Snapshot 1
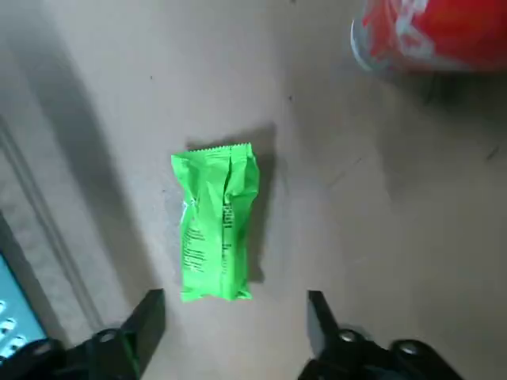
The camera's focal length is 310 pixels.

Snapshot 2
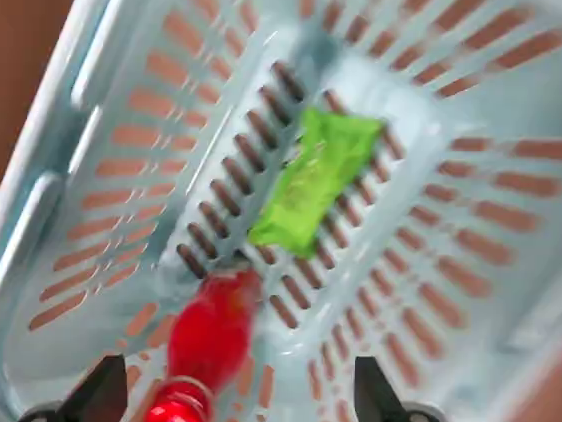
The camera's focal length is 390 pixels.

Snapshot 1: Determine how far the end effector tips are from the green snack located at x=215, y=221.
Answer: around 57 millimeters
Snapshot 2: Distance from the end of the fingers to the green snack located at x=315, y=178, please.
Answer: around 169 millimeters
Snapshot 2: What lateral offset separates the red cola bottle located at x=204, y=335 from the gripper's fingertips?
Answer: 25 millimeters to the left
